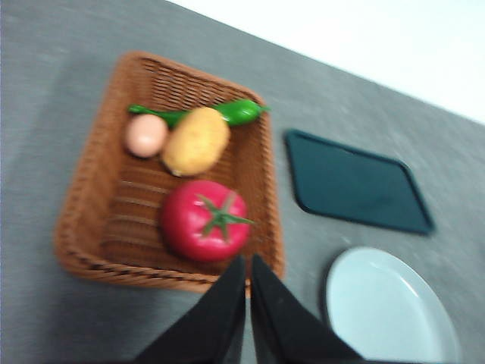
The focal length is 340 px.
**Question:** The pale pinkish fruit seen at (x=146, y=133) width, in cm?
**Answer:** 4 cm

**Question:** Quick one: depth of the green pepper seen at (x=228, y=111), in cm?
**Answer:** 44 cm

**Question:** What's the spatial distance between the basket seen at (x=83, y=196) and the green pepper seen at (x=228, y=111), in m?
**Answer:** 0.22 m

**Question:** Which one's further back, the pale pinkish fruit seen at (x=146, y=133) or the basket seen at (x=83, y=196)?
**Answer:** the pale pinkish fruit

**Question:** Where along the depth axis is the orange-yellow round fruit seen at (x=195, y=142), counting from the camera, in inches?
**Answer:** 14 in

